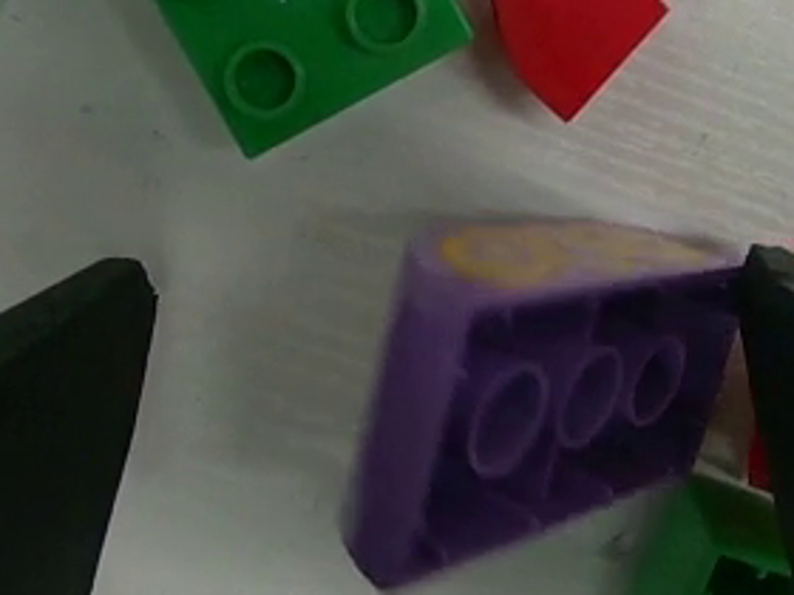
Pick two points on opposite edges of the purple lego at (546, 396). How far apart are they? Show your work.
True size ≈ 4.3 cm
Edges: (514, 543), (586, 222)
Apparent size = sqrt((586 - 514)^2 + (543 - 222)^2) = 329 px
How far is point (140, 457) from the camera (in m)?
0.16
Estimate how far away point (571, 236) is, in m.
0.15
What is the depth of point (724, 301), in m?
0.14
